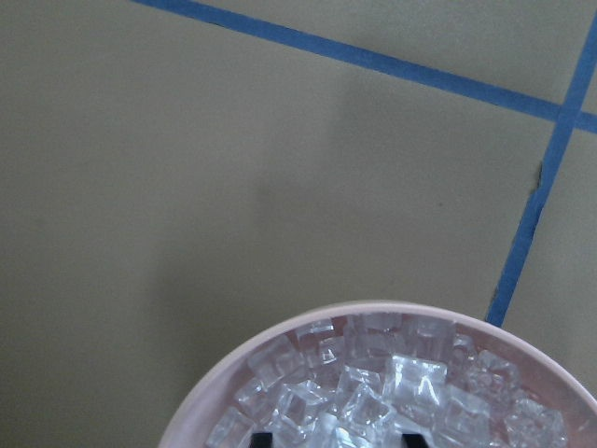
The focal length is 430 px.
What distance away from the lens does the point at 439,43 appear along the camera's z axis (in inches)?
9.87

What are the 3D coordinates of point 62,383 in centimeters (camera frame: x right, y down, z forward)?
(-15.9, 10.7, 28.7)

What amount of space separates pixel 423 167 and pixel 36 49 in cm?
25.4

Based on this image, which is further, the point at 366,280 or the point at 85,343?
the point at 85,343

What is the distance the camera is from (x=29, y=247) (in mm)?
283

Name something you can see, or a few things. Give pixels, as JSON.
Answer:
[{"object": "ice", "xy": [373, 392]}]

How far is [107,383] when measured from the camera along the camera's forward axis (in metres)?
0.284

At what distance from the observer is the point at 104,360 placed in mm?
283

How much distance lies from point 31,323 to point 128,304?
70 mm

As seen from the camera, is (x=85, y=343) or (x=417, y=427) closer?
(x=417, y=427)

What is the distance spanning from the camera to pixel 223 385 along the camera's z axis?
0.218m

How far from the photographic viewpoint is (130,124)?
27.1cm

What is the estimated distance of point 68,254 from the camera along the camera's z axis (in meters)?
0.281

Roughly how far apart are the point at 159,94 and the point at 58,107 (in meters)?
0.067

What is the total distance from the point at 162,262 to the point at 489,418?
0.203m

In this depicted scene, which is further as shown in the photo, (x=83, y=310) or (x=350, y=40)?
(x=83, y=310)

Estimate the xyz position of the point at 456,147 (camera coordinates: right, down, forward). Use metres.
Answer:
(0.092, -0.044, 0.253)

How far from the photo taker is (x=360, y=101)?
0.257 m
